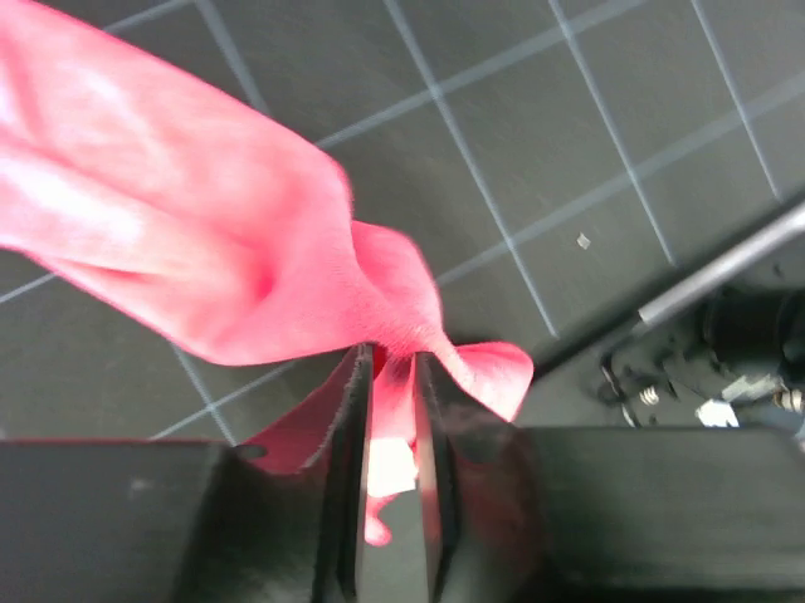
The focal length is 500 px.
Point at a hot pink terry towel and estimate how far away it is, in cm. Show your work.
Position in the image: (157, 194)
Endpoints: (160, 332), (310, 145)
Size in pixels = sqrt((310 - 160)^2 + (332 - 145)^2) = 240 px
Physical size: about 13.3 cm
Depth = focal length * physical size / size in pixels = 500 * 13.3 / 240 = 27.7 cm
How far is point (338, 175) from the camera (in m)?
0.28
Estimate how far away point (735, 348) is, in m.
0.32
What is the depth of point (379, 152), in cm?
30.8
